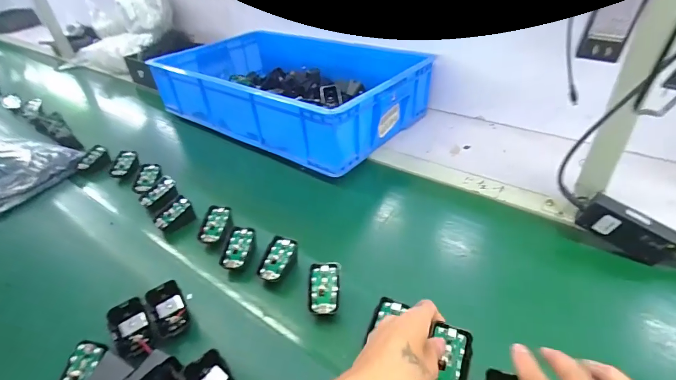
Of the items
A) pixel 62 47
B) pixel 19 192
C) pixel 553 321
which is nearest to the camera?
pixel 553 321

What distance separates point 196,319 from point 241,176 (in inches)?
12.02

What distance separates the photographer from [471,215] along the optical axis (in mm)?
742

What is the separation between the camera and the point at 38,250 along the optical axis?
0.904 m

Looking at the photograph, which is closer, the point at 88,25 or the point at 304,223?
the point at 304,223

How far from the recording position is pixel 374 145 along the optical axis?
0.786 meters

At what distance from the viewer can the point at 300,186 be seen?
696 millimetres

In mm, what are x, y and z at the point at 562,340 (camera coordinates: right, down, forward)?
(402, 270, 649)

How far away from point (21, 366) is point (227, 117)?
879 millimetres

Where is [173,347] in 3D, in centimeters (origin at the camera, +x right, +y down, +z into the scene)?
(-20.8, 20.0, 45.9)

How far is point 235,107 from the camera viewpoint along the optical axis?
0.817 meters

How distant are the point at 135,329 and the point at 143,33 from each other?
4.062ft

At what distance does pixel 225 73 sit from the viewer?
3.816 feet

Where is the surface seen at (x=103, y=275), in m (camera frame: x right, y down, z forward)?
(-0.747, 0.274, 1.153)

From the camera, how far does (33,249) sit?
887 millimetres

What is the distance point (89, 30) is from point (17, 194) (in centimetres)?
143.5

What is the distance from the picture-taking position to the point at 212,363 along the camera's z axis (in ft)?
1.328

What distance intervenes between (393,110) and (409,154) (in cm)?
10.6

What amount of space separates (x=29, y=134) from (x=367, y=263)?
1.153 m

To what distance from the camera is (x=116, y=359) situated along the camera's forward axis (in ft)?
1.383

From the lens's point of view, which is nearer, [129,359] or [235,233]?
[129,359]

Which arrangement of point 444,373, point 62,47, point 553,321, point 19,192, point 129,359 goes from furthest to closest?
point 62,47
point 19,192
point 553,321
point 129,359
point 444,373

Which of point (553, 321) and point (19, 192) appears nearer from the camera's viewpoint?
point (553, 321)
